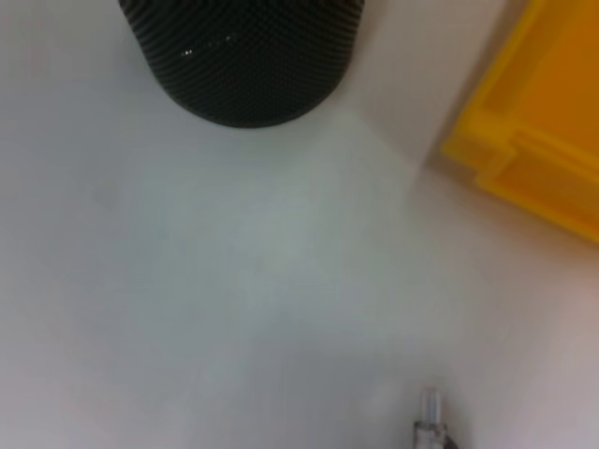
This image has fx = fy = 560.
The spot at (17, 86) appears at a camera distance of 20.5 centimetres.
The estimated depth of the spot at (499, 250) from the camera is 20.2 centimetres.
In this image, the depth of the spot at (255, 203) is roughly 20.1 centimetres.
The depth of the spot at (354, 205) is 20.3 centimetres.
